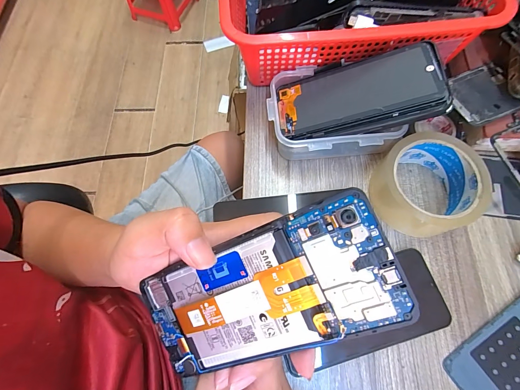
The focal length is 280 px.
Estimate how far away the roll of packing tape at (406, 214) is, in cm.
28.7
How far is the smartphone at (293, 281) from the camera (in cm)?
16.5
